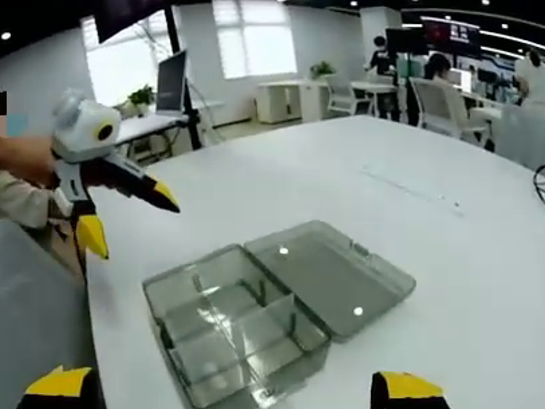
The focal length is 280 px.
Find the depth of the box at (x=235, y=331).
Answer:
Maybe 0.210 m.
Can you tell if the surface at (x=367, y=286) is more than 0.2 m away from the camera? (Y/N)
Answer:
Y
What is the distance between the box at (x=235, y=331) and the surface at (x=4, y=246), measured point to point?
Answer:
roughly 0.288 m
